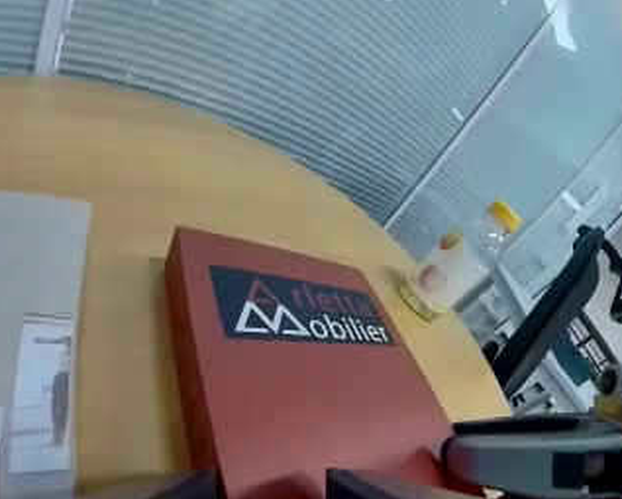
Operator: Tell me the distance from the viewpoint to the spot at (258, 213).
(A) 348mm
(B) 631mm
Robot: A
Operator: Tell me the distance from the viewpoint to the spot at (422, 87).
(A) 839mm
(B) 393mm
Robot: A
Operator: Tell me the distance from the viewpoint to the spot at (389, 448).
(A) 316mm
(B) 192mm
(C) 117mm
(D) 72mm
Robot: C
Operator: Tell me the distance from the viewpoint to the spot at (51, 226).
(A) 58mm
(B) 247mm
(C) 120mm
(D) 509mm
Robot: C
Operator: Tell me the distance from the viewpoint to the spot at (467, 354).
(A) 259mm
(B) 382mm
(C) 176mm
Robot: B
Operator: Tell me the distance from the viewpoint to the spot at (259, 252).
(A) 96mm
(B) 424mm
(C) 201mm
Robot: C
